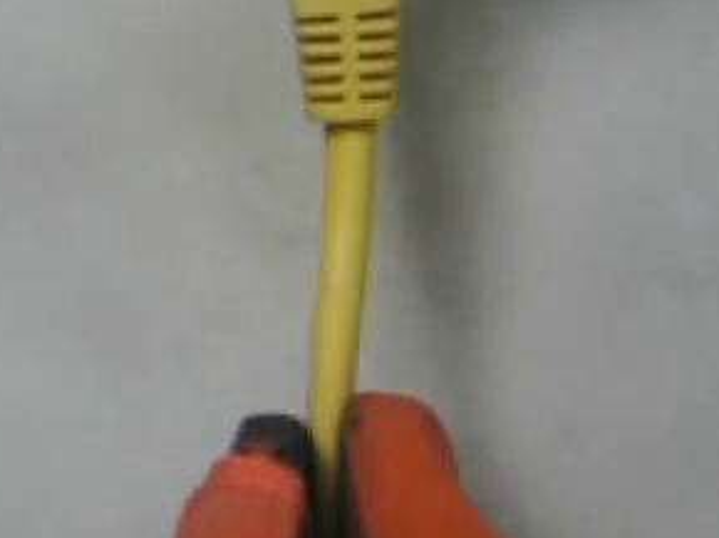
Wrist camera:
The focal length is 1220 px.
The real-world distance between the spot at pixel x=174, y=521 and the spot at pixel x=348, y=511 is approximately 6.7 centimetres.
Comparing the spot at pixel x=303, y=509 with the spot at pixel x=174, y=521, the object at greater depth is the spot at pixel x=174, y=521.
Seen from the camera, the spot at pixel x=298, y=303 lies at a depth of 15.4 centimetres.
